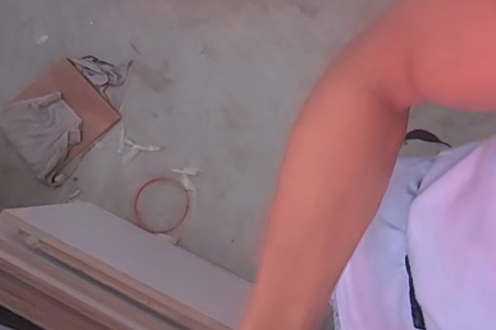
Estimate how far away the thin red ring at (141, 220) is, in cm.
132.5
